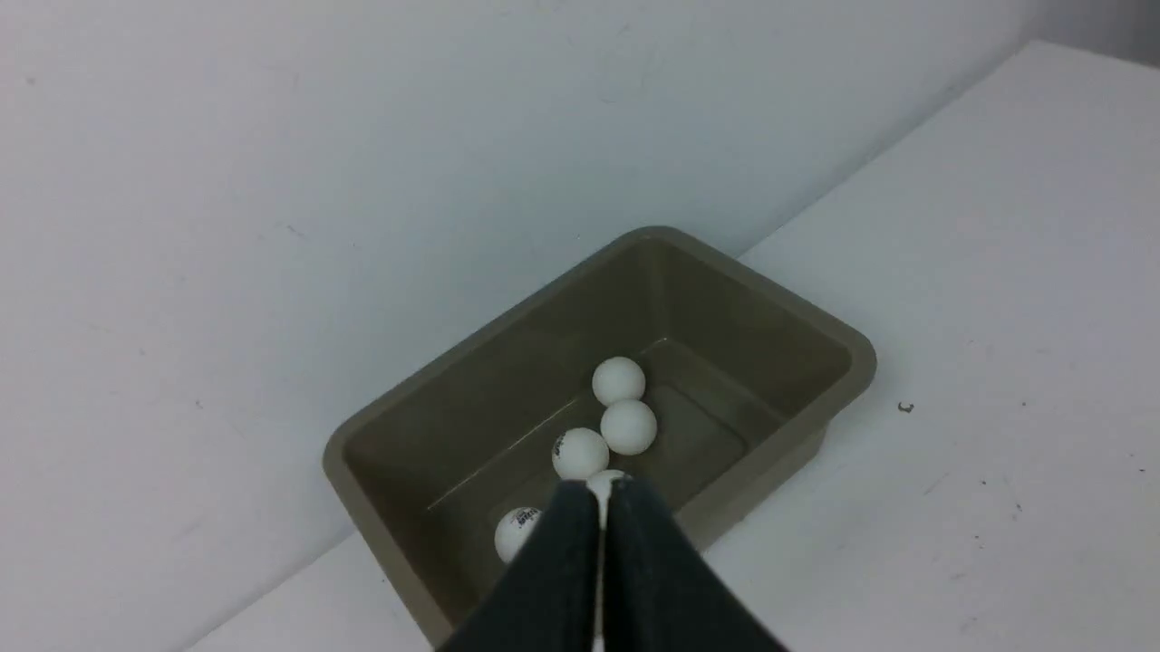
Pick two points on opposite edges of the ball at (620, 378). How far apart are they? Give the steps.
Actual size: about 3.7 cm
Edges: (593, 385), (643, 374)
Size in the image = sqrt((643 - 593)^2 + (385 - 374)^2) = 51 px
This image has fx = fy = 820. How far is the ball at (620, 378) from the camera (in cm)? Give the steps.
Depth = focal length * actual size / size in the image = 820 * 3.7 / 51 = 59.5 cm
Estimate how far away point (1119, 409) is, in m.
0.51
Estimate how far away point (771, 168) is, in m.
0.69
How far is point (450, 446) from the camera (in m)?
0.58
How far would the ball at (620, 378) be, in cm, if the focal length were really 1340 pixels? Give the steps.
Depth = focal length * actual size / size in the image = 1340 * 3.7 / 51 = 97.2 cm
